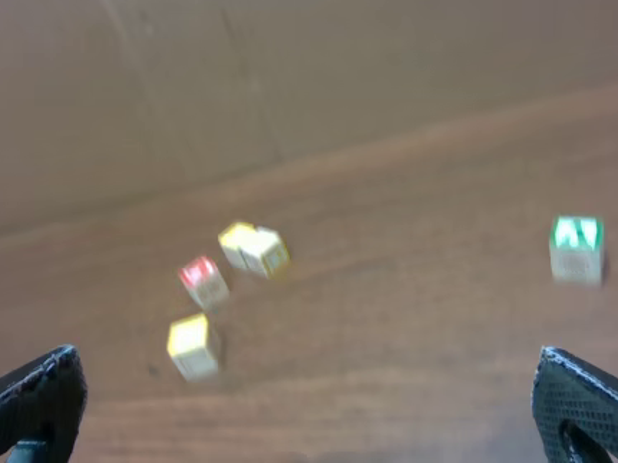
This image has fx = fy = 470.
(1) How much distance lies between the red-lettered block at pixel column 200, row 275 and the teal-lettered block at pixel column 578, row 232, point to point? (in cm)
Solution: 30.9 centimetres
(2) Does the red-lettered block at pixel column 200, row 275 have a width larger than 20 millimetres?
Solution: yep
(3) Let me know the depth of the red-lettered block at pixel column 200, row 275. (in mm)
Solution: 427 millimetres
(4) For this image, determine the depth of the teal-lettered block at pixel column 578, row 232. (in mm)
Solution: 321 millimetres
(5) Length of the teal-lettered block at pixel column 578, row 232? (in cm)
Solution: 4.6 centimetres
